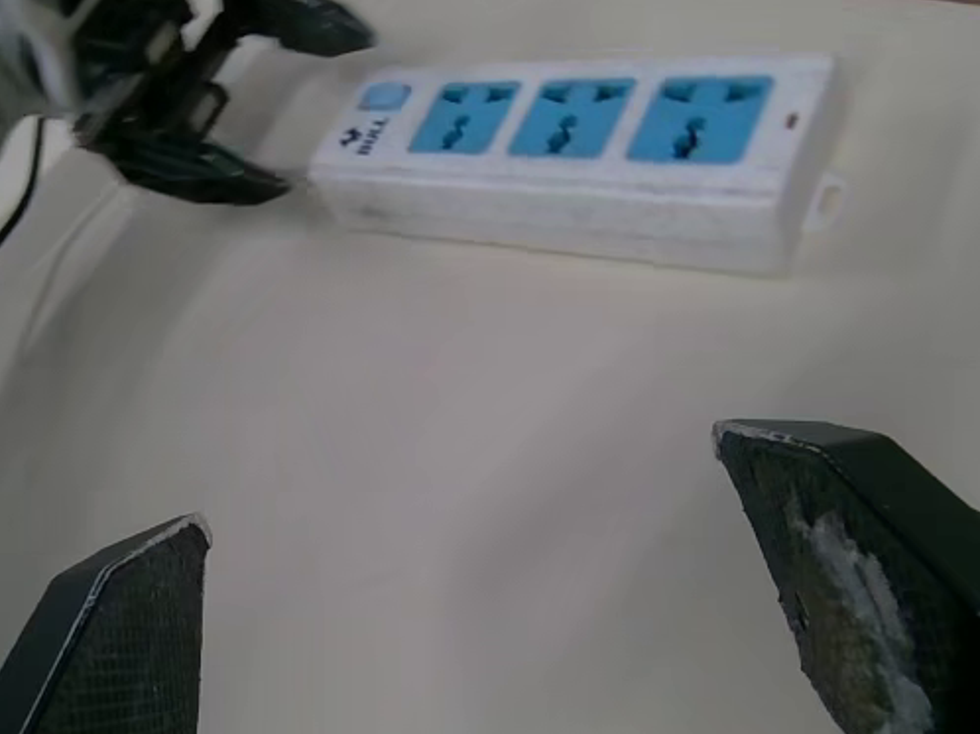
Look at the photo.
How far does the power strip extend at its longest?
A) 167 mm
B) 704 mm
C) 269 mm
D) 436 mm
A) 167 mm

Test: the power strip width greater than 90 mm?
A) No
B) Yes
A) No

